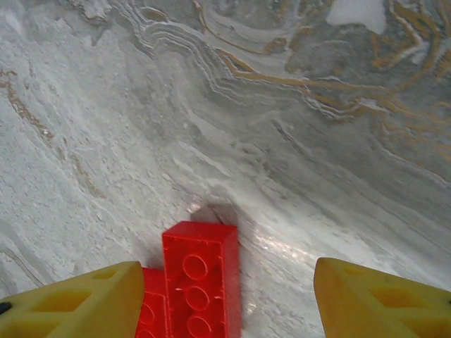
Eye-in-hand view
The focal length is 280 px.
fingertips → the red plastic brick @ column 201, row 250 (centimeters) = 3.5
